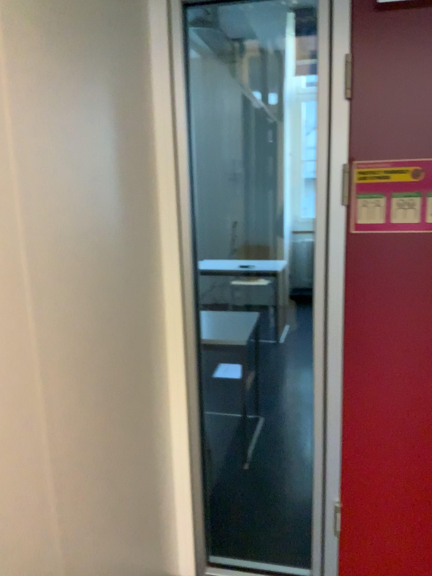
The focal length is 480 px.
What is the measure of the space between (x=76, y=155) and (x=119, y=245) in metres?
0.30

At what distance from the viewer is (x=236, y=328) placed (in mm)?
3043

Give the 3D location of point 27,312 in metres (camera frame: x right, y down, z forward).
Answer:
(-0.34, 0.06, 0.89)

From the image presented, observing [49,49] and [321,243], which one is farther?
[321,243]

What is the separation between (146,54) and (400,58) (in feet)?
2.41

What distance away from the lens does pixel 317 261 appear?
1542mm

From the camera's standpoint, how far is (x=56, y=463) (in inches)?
39.9

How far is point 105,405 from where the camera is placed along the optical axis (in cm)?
124

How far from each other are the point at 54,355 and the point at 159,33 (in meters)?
1.04

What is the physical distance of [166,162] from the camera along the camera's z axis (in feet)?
5.14

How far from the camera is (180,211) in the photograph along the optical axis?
5.29 ft

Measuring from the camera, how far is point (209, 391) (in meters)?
3.66

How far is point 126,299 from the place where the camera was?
1362mm

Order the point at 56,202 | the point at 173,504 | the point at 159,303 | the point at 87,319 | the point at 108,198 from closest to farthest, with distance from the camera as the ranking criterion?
the point at 56,202 → the point at 87,319 → the point at 108,198 → the point at 159,303 → the point at 173,504

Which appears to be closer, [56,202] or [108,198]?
[56,202]

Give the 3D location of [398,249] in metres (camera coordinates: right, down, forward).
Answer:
(0.55, -0.10, 1.45)

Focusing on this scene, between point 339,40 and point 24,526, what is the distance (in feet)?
4.67

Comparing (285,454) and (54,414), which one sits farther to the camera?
(285,454)

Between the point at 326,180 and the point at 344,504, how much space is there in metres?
1.10

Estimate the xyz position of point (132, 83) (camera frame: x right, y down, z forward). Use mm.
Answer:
(-235, -566, 1379)

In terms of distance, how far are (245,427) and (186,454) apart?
142 cm

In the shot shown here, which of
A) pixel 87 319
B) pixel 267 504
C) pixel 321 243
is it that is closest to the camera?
pixel 87 319

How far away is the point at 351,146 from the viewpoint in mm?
1421
